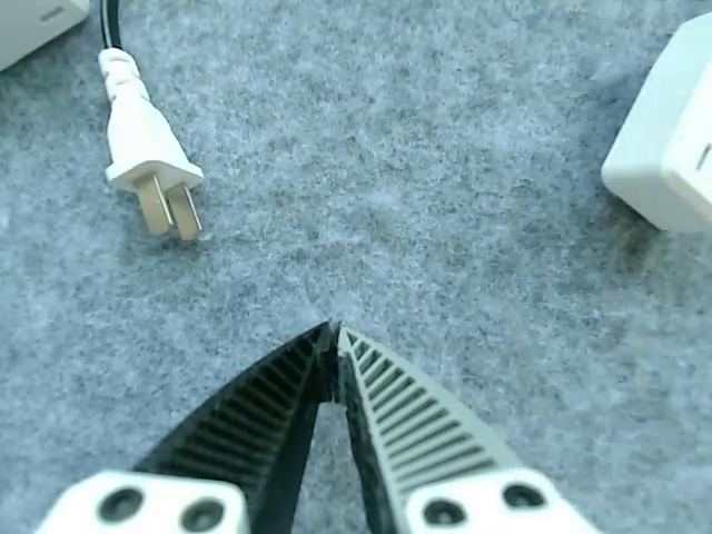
### Which is nearer to the camera, would you say: the two-prong plug located at (x=150, y=150) or the spot at pixel (x=183, y=40)?
[A] the two-prong plug located at (x=150, y=150)
[B] the spot at pixel (x=183, y=40)
[A]

### Say the depth of the spot at pixel (x=516, y=83).
[A] 26.1 cm
[B] 13.6 cm
[B]

### What's the 3D distance the two-prong plug located at (x=150, y=150) to the spot at pixel (x=48, y=254)?
[A] 7.4 cm
[B] 4.5 cm
[B]

### I want to know how far the spot at pixel (x=516, y=83) is from the spot at pixel (x=201, y=387).
[A] 6.2 cm
[B] 11.6 cm
[B]

### Could you estimate how far the spot at pixel (x=201, y=387) is from the camera?
[A] 19.7 cm
[B] 13.0 cm
[B]

### In this picture, how far from the camera is the spot at pixel (x=607, y=328)?
[A] 6.7 cm
[B] 13.1 cm
[B]

